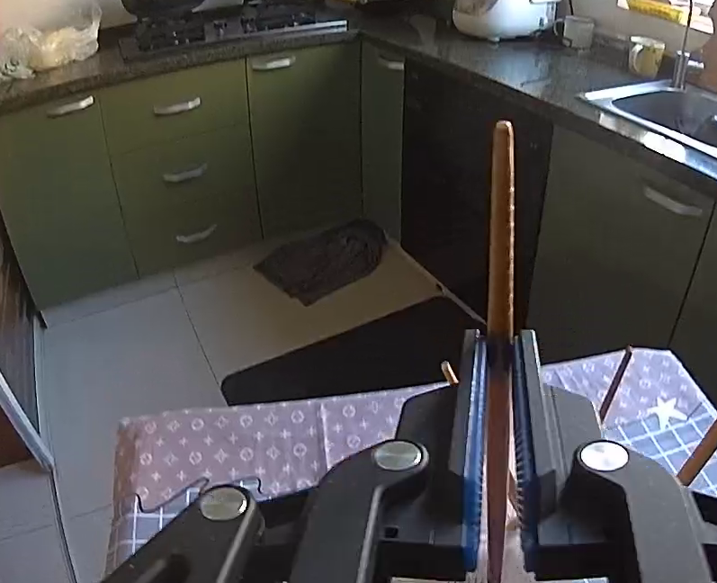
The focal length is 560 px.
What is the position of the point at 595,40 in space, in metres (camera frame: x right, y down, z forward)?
(0.702, -0.765, 1.452)

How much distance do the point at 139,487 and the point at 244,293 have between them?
1428 mm

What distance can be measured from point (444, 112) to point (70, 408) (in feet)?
4.533

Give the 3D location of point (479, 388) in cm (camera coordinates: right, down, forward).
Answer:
(2.2, 1.9, 10.3)

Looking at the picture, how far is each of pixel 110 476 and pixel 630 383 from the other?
4.190 feet

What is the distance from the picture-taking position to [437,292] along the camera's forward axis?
1.838 metres

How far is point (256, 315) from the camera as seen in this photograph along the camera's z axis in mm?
1795

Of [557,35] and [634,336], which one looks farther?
[557,35]

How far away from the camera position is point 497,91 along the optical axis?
3.833 ft

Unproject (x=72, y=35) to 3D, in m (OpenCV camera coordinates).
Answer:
(-0.972, -0.748, 1.475)

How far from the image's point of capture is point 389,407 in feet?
1.803

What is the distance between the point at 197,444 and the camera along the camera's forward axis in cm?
52.3

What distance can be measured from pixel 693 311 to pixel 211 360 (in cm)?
130.2

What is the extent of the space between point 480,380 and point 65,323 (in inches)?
77.79

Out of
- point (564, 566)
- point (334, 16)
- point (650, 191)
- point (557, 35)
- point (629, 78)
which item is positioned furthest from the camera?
point (334, 16)

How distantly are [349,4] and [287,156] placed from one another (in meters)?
0.619

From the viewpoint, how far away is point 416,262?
1.854 m

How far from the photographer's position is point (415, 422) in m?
0.097

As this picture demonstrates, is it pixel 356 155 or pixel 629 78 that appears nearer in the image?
pixel 629 78

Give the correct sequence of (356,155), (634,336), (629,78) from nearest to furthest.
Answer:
(634,336) → (629,78) → (356,155)

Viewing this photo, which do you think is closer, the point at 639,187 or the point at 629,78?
the point at 639,187

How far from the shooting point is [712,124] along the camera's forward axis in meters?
0.962

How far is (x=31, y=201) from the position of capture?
147.7cm
